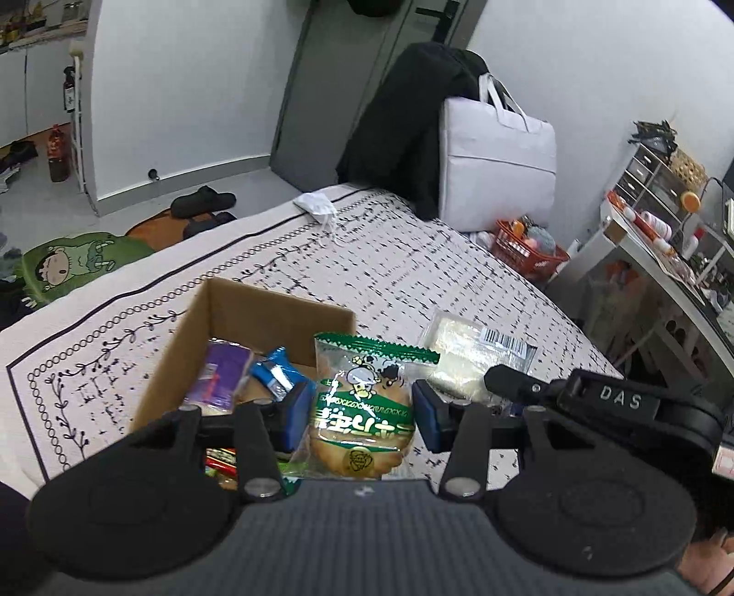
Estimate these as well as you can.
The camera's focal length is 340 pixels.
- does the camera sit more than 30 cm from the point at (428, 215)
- yep
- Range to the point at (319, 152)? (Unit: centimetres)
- 140.6 cm
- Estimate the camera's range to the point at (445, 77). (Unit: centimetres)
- 54.1 cm
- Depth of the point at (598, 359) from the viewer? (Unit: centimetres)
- 53.7 cm
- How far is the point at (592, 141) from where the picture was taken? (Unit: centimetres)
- 73.0 cm
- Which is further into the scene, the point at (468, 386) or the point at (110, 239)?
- the point at (110, 239)
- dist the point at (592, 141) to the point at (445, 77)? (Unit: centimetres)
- 53.4 cm
